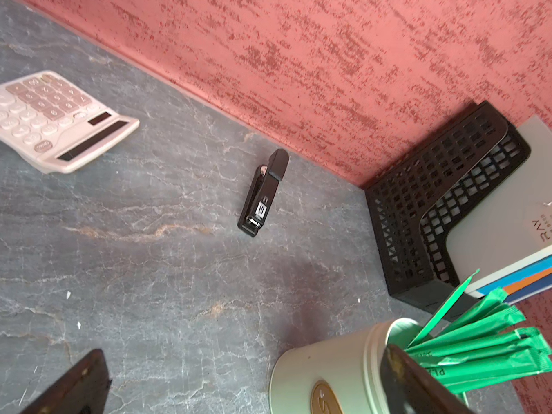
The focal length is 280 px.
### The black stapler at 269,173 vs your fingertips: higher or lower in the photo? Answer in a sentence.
In the photo, the black stapler at 269,173 appears higher than the fingertips.

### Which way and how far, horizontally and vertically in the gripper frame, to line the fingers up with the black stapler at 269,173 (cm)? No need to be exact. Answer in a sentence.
Move 4 centimetres to the right and 7 centimetres down.

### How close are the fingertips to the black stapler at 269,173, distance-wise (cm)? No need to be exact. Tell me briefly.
36 centimetres.

